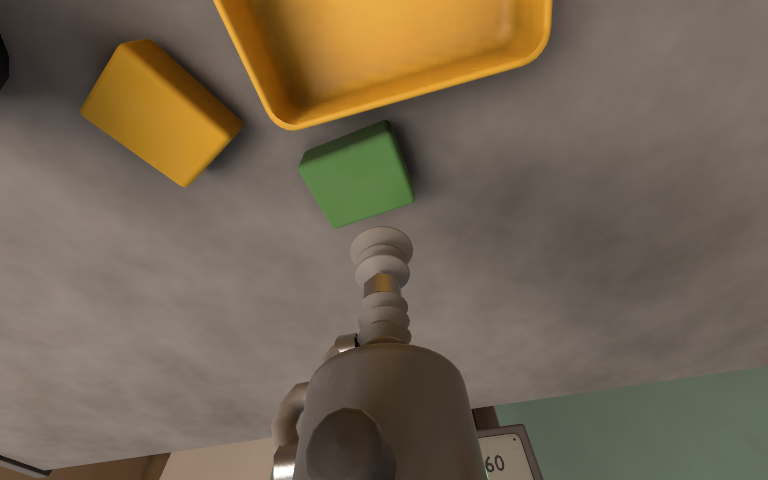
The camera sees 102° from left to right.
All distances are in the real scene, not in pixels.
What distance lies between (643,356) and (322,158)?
0.360m

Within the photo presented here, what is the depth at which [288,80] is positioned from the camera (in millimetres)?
145

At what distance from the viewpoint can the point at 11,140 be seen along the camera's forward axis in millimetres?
164

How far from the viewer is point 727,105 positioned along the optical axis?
0.534ft

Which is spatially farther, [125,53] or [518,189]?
[518,189]

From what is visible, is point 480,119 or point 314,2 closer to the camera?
point 314,2

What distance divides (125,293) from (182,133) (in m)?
0.164

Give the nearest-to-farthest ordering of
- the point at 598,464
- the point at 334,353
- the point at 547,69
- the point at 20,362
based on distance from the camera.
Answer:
1. the point at 334,353
2. the point at 547,69
3. the point at 20,362
4. the point at 598,464

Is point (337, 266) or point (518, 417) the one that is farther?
point (518, 417)

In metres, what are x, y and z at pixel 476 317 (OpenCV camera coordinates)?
(0.078, 0.065, 0.265)

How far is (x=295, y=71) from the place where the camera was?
144 millimetres

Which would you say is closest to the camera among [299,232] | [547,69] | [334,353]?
[334,353]

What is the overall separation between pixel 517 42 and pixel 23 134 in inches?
9.62

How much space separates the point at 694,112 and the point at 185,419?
0.521 meters

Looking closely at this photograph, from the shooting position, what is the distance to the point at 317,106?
0.142 metres

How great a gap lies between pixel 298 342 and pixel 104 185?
0.586 feet

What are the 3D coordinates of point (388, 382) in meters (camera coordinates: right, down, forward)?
(0.001, 0.028, 0.062)

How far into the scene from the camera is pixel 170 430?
38.3 cm

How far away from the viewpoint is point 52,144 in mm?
166

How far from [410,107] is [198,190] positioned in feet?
0.428

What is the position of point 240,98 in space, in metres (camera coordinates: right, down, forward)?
(-0.070, -0.069, 0.154)

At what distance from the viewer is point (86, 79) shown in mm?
147

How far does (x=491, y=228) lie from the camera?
0.208m
